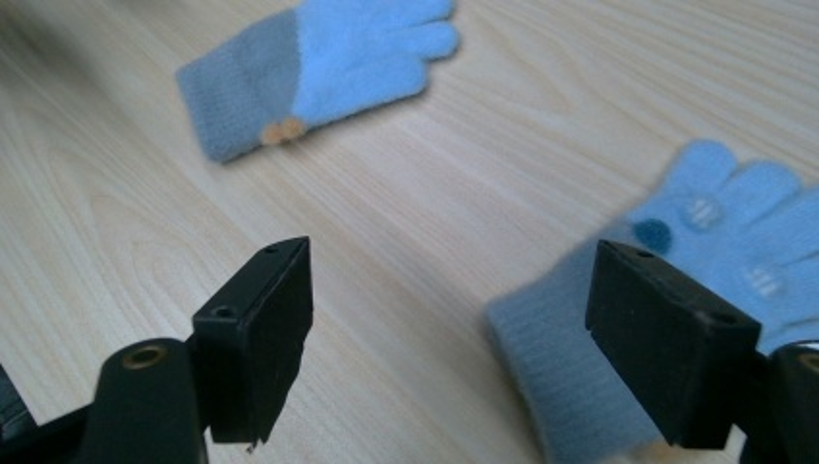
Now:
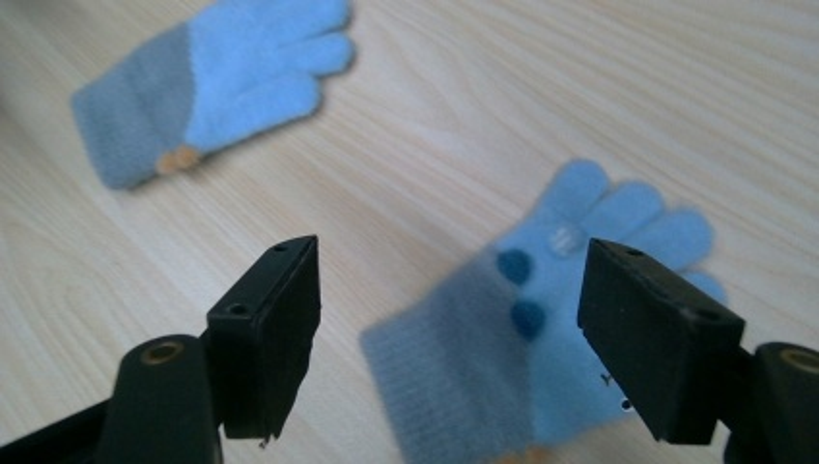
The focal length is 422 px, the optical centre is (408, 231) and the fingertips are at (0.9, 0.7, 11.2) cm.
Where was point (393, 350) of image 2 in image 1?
[528, 320]
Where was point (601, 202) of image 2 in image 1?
[733, 178]
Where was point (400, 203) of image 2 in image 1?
[513, 180]
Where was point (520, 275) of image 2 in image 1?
[662, 244]
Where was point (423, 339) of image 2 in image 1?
[561, 309]
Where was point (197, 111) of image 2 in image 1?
[304, 87]
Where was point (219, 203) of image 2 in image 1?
[319, 178]
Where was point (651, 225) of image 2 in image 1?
[795, 199]
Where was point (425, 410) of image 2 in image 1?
[570, 385]
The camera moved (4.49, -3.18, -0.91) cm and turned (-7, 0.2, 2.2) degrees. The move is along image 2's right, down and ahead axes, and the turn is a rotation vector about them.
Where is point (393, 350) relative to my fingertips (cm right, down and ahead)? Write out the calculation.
Match in image 1: (528, 320)
Lens distortion: small
Corrected for the turn = (528, 320) rotated by (7, -0.2, -2.2) degrees = (527, 263)
Parallax in x = 527 − 393 = 134 px
Pixels from centre = 527 − 408 = 119 px
Depth = (focal length × move right − pixels from centre × move ahead) / parallax = (422 × 4.49 − 119 × (-0.91)) / 134 = (1894.78 − (-108.29)) / 134 = 2003.07 / 134 = 14.9 cm
Right of the camera = (x − centre x) × depth / focal length = (393 − 408) × 14.9 / 422 = -0.5 cm
Down from the camera = (y − centre y) × depth / focal length = (350 − 231) × 14.9 / 422 = 4.2 cm
Offset = (right, down, depth) − fingertips = (-0.5, 4.2, 14.9) − (0.9, 0.7, 11.2) = (-1.4, 3.5, 3.7) cm
Would the fingertips close on that exact spot? no
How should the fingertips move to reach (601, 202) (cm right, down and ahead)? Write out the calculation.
Match in image 1: (733, 178)
Lens distortion: small
Corrected for the turn = (733, 178) rotated by (7, -0.2, -2.2) degrees = (735, 112)
Parallax in x = 735 − 601 = 134 px
Pixels from centre = 735 − 408 = 327 px
Depth = (focal length × move right − pixels from centre × move ahead) / parallax = (422 × 4.49 − 327 × (-0.91)) / 134 = (1894.78 − (-297.57)) / 134 = 2192.35 / 134 = 16.4 cm
Right of the camera = (x − centre x) × depth / focal length = (601 − 408) × 16.4 / 422 = 7.5 cm
Down from the camera = (y − centre y) × depth / focal length = (202 − 231) × 16.4 / 422 = -1.1 cm
Offset = (right, down, depth) − fingertips = (7.5, -1.1, 16.4) − (0.9, 0.7, 11.2) = (6.6, -1.8, 5.2) cm
Would the fingertips close on that exact spot? no
